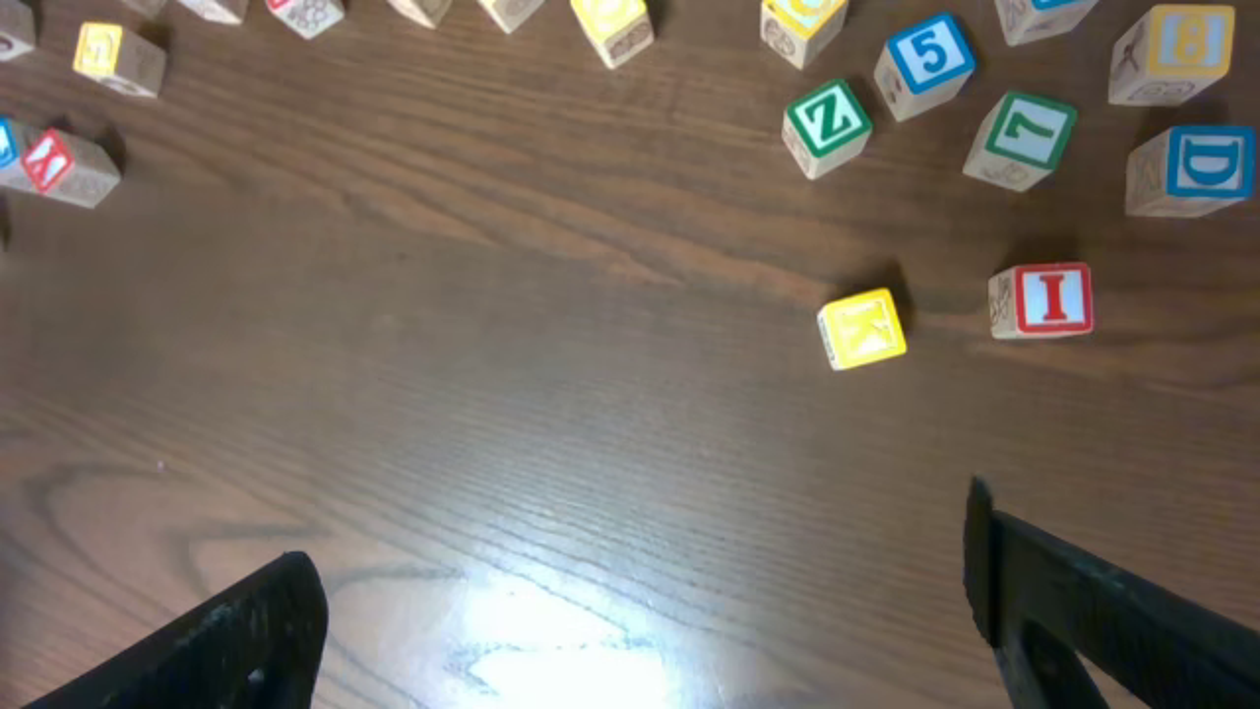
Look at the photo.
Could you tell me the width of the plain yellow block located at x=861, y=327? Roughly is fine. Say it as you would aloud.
Thirty-five millimetres.

